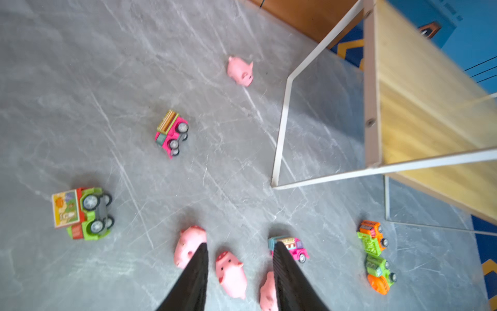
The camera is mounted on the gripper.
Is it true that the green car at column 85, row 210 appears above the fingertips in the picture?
yes
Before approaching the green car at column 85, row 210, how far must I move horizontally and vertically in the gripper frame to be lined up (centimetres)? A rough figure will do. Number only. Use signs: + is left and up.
(15, -3)
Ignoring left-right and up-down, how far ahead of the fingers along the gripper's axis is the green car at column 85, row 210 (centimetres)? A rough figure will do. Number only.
6
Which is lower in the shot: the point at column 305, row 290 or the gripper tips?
the point at column 305, row 290
